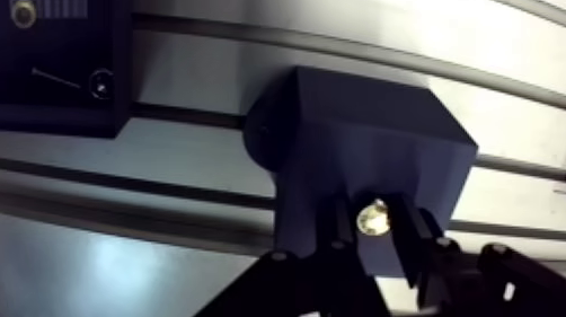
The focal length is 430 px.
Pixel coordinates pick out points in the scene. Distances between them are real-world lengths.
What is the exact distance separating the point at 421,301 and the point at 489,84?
0.148 meters

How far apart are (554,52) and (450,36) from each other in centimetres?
7.0

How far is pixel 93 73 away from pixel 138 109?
0.132 feet

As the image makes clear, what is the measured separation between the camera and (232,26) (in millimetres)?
218

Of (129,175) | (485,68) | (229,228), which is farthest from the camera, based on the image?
(229,228)

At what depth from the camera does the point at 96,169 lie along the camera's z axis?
0.815 feet

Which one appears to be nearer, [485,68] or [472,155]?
[472,155]

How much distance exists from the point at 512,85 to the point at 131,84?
0.216 meters

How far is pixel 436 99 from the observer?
210 mm

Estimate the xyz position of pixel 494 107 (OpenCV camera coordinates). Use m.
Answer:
(0.123, -0.030, 0.230)

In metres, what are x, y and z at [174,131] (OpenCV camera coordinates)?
(-0.061, -0.015, 0.238)

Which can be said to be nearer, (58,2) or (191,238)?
(58,2)

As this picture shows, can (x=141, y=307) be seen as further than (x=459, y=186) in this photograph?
Yes

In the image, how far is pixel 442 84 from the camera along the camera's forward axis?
224 millimetres

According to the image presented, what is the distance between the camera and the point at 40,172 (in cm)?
25.2

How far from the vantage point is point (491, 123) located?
0.770 feet

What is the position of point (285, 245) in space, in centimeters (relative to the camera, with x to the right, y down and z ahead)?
(0.1, 3.7, 18.4)

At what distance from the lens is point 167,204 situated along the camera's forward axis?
26.2 centimetres

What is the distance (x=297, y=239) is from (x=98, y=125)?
0.112m

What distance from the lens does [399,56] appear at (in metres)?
0.223

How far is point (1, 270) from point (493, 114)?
1.186ft

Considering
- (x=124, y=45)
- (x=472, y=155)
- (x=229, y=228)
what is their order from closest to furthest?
(x=472, y=155), (x=124, y=45), (x=229, y=228)

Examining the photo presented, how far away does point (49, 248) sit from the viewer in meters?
0.263
